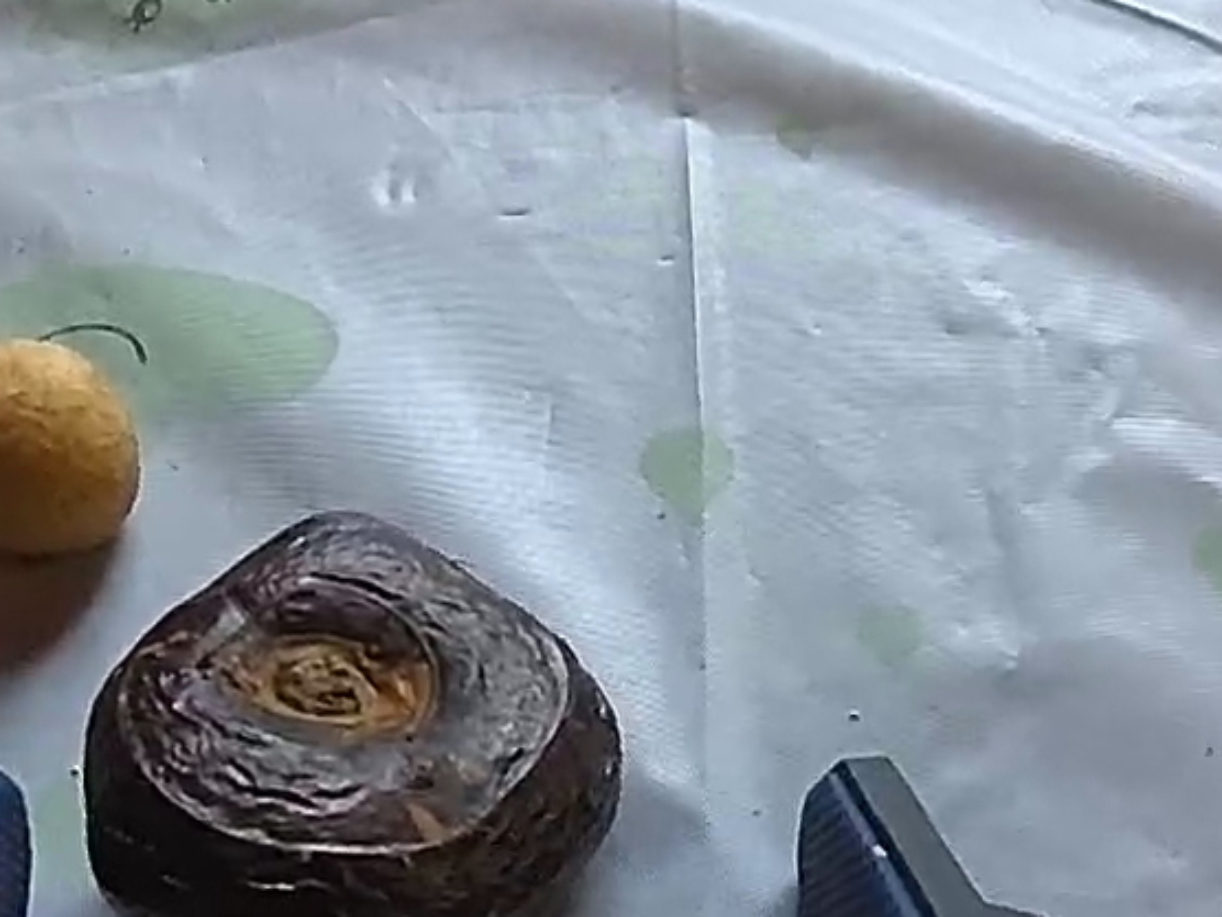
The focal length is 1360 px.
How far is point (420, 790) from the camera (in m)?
0.105
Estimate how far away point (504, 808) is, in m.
0.104
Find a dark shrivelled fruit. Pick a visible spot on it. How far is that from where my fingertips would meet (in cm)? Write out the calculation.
Where the fingertips would meet: pixel (421, 789), depth ~ 12.9 cm
Dark shrivelled fruit: pixel (350, 755), depth ~ 10.8 cm
Ahead = object depth - fingertip depth = 10.8 - 12.9 = -2.1 cm
Right of the fingertips ~ -0.6 cm
Down from the fingertips ~ -0.9 cm
Straight-line distance = sqrt(ahead**2 + right**2 + down**2) = sqrt((-2.1)**2 + (-0.6)**2 + (-0.9)**2) = 2.4 cm
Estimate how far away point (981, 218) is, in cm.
16.7
